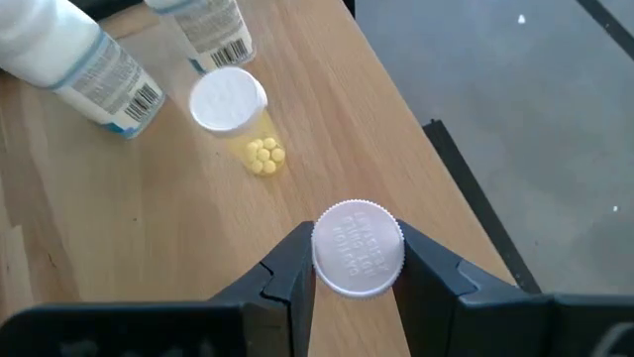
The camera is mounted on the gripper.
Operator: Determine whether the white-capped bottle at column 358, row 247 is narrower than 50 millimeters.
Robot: Yes
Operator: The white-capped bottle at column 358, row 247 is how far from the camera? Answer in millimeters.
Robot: 84 millimeters
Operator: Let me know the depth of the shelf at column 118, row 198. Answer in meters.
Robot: 0.170 meters
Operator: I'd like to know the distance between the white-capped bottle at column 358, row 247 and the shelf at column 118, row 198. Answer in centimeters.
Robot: 14.7 centimeters
